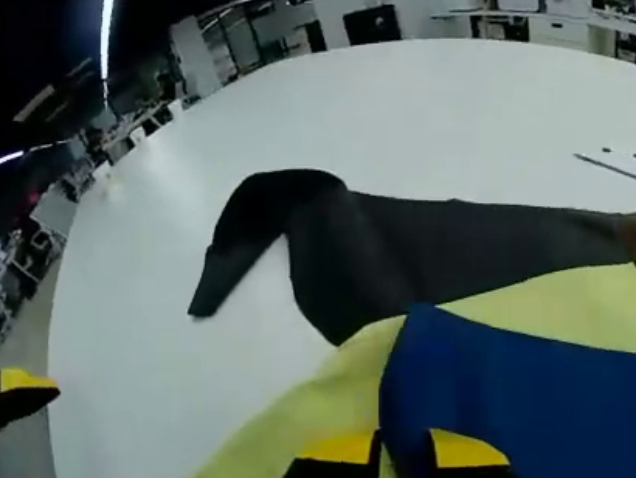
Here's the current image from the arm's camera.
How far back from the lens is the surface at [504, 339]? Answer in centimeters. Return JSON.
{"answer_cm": 13.3}
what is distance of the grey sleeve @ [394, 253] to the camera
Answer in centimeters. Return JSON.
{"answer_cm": 20.1}
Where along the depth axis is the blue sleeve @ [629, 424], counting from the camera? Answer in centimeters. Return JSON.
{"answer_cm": 7.3}
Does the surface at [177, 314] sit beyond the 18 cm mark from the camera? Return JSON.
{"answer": true}
